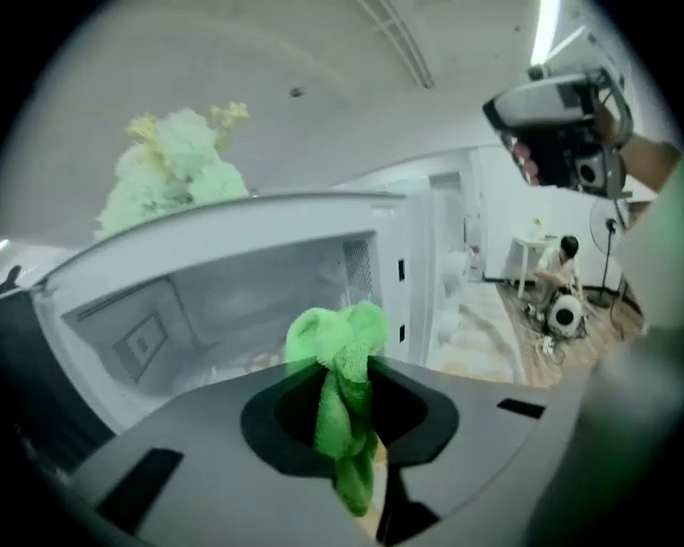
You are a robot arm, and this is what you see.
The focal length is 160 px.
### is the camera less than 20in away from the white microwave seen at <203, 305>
yes

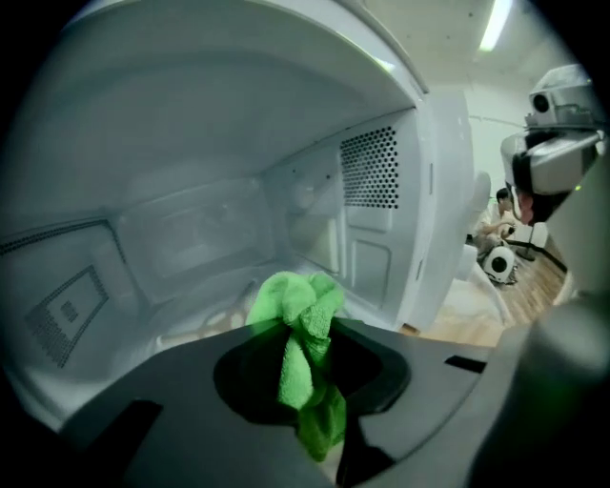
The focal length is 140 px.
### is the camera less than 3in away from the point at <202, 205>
no

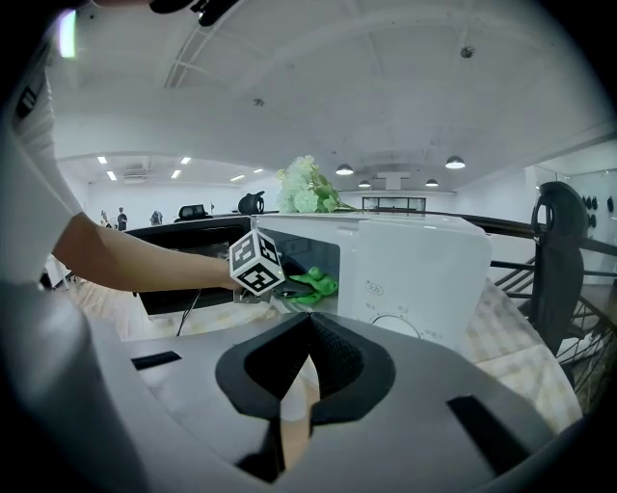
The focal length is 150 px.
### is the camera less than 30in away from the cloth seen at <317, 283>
yes

